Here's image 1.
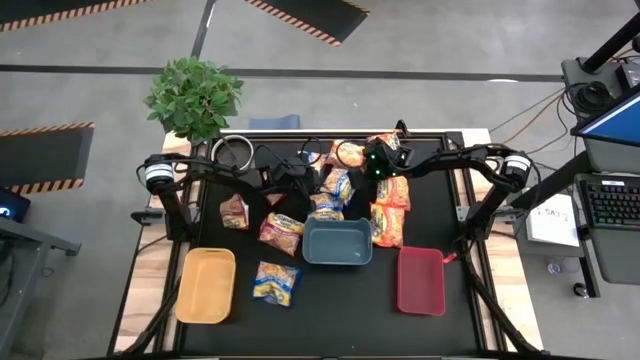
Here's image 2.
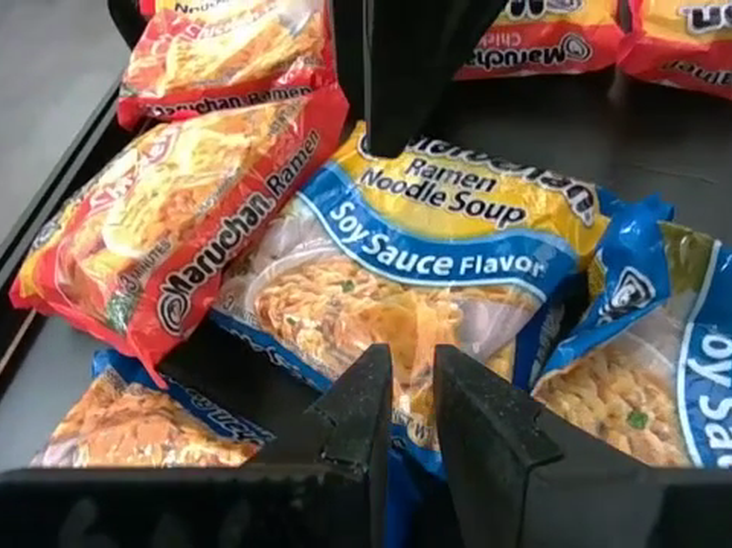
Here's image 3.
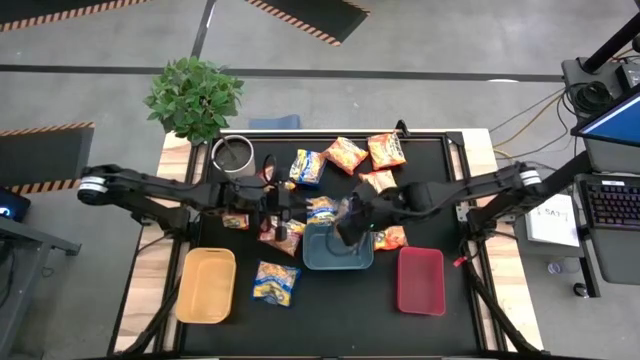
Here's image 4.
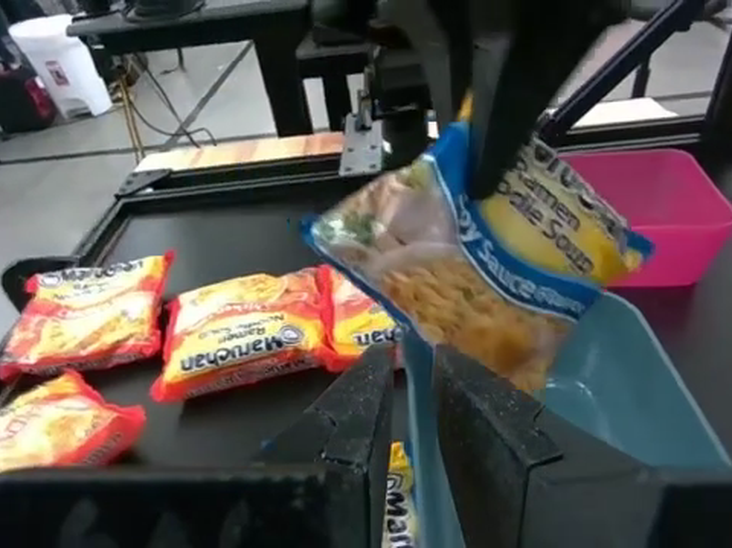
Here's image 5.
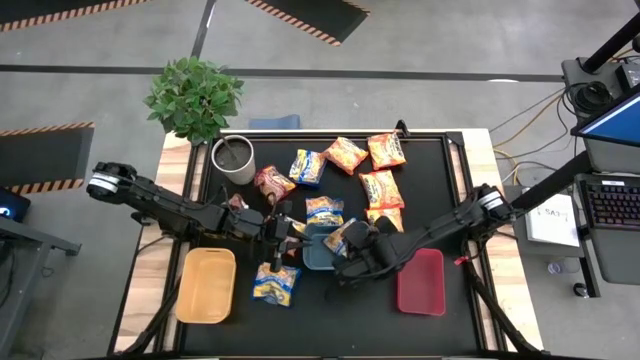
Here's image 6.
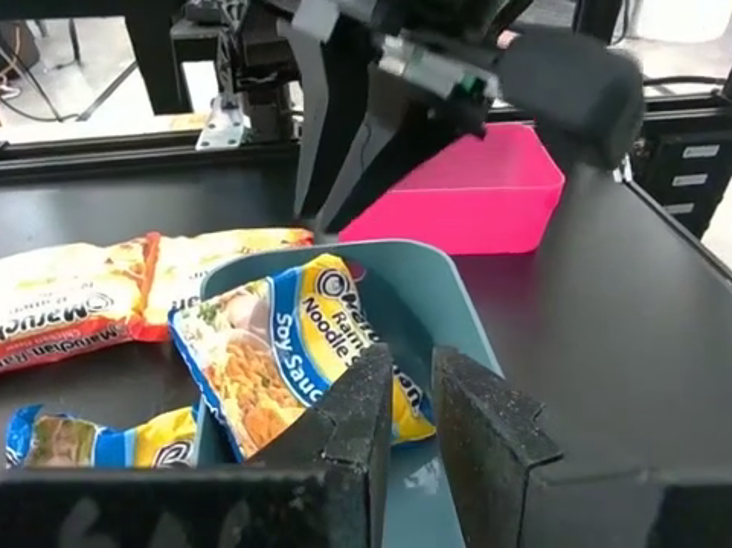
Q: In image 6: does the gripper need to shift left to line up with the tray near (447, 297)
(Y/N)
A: N
